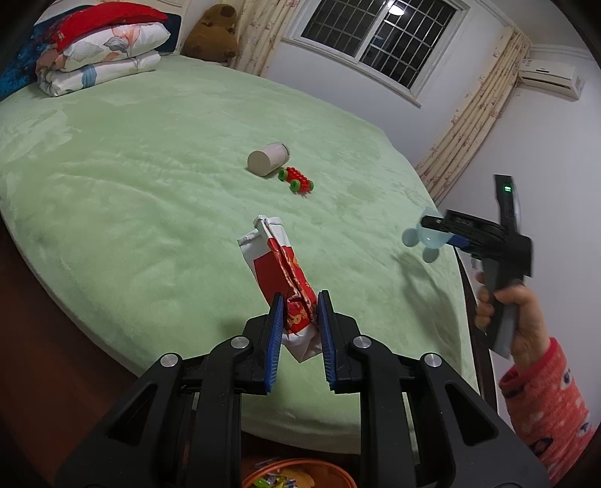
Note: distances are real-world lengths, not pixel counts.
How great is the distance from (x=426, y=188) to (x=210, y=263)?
243.6 cm

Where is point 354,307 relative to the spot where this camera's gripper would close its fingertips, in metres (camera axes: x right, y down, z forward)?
(0.061, 0.038, 0.124)

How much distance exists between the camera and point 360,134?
1007mm

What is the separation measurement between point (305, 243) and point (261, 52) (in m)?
2.28

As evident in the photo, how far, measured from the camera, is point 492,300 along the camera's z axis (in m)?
0.20

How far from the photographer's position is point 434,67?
148.1cm

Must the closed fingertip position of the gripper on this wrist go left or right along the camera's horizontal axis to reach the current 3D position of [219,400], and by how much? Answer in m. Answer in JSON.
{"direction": "left", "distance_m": 0.022}

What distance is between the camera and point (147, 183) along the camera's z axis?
0.26m

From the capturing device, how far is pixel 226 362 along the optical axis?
0.219ft

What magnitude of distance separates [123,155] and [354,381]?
415mm

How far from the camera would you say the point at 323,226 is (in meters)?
0.34

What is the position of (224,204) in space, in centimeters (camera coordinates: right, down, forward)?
(-10.2, -5.1, 28.9)

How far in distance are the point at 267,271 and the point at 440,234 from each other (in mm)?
293

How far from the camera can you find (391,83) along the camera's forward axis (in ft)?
5.73

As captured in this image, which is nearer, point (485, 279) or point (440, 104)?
point (485, 279)

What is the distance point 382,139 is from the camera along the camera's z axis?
119.6 centimetres

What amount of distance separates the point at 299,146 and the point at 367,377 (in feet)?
1.89

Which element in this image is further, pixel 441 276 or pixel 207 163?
pixel 441 276

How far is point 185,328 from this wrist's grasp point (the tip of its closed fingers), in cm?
11.4

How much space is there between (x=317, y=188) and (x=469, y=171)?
7.510ft

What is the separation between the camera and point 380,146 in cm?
97.3

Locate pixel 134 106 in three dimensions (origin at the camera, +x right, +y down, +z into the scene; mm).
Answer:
(-454, -373, 417)

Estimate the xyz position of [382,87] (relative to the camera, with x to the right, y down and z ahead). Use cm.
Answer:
(78.3, -151.8, 176.3)

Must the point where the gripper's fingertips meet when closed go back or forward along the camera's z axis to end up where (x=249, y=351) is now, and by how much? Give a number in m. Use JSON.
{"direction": "back", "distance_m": 0.055}

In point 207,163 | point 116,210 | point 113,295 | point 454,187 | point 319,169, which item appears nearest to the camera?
point 113,295

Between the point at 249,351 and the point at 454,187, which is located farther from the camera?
the point at 454,187

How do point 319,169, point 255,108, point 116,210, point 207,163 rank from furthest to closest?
1. point 255,108
2. point 319,169
3. point 207,163
4. point 116,210
